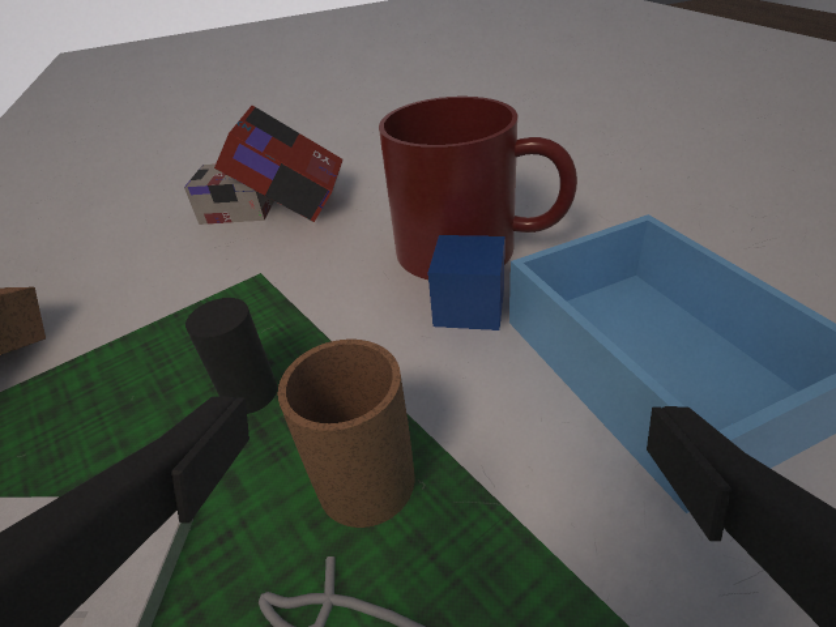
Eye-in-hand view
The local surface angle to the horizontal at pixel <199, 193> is 89 degrees.
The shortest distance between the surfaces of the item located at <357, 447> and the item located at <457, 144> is 126 mm.
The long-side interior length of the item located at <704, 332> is 123 mm.
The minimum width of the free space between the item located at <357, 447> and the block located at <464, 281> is 83 mm.
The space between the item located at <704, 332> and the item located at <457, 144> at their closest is 37 mm.
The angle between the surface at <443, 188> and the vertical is 0 degrees.
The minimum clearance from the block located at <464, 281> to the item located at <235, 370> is 93 mm.
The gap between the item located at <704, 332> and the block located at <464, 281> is 5 mm.
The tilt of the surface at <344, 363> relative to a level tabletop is 90 degrees.
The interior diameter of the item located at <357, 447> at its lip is 39 mm.
